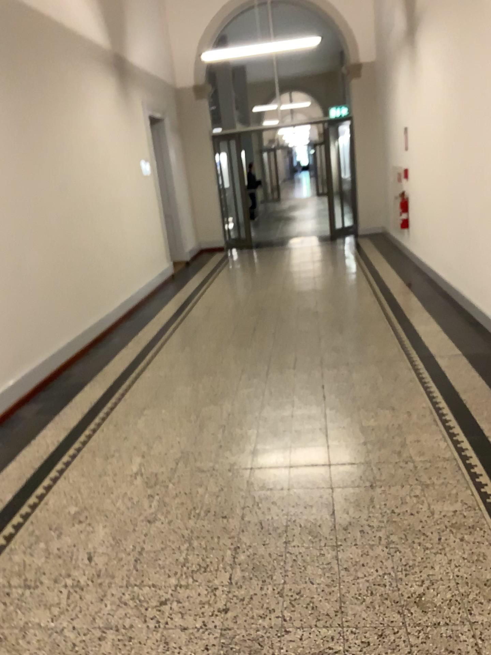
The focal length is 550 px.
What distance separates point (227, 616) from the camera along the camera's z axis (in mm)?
1898

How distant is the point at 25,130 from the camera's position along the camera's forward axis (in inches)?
176

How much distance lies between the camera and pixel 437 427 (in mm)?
2975

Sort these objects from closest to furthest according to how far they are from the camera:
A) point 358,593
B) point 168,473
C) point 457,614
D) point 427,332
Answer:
point 457,614, point 358,593, point 168,473, point 427,332

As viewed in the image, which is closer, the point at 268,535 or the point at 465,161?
the point at 268,535

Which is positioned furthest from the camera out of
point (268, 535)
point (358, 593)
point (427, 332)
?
point (427, 332)

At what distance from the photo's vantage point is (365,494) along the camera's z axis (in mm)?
2469

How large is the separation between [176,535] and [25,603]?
619 mm

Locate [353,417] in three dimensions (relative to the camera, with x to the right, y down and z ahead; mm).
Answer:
(622, 534, 3221)

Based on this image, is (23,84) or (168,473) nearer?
(168,473)

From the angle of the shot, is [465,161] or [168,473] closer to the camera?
[168,473]

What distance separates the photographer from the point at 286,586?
6.55 feet

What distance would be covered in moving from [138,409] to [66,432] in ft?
1.55

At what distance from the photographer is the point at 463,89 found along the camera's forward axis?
4.60 meters

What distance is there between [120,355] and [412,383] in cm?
250

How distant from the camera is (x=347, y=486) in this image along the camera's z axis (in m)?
2.54

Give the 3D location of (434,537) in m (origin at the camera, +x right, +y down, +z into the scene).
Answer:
(0.73, 0.82, 2.15)

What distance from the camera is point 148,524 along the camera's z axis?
2.44 meters

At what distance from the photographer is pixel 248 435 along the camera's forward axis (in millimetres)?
3143

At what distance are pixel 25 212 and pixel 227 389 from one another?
2.15m

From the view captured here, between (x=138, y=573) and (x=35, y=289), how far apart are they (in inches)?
112

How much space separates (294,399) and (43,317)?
2204 mm

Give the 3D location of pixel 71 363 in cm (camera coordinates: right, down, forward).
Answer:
(-151, 33, 476)
